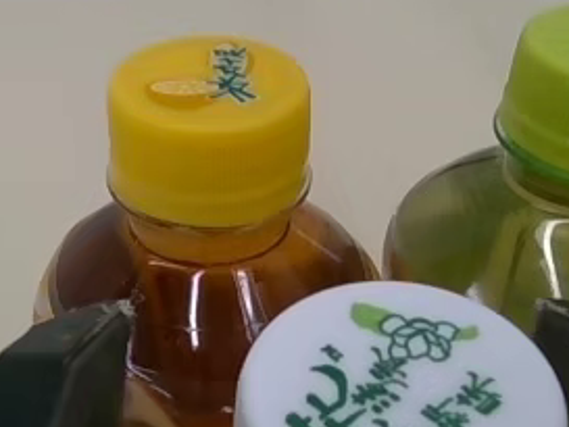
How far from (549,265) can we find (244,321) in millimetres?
51

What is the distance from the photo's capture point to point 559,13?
133mm

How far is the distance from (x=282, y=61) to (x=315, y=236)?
0.100 feet

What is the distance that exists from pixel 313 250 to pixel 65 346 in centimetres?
5.7

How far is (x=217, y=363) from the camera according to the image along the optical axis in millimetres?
123

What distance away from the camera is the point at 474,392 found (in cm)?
7.1

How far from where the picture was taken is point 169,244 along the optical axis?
0.123 m

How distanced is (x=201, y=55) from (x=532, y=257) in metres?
0.063

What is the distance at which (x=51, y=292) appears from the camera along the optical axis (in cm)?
15.1

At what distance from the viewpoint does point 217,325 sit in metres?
0.124

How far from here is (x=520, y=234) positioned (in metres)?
0.137

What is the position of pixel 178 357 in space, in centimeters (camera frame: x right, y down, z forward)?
(-1.6, 2.2, 12.4)

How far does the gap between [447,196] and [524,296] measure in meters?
0.024

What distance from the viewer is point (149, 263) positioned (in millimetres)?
128

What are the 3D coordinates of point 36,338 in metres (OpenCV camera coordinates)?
(-0.028, 0.014, 0.091)

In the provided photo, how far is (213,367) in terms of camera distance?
0.123m

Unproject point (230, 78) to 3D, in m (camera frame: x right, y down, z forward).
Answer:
(-0.008, -0.019, 0.118)
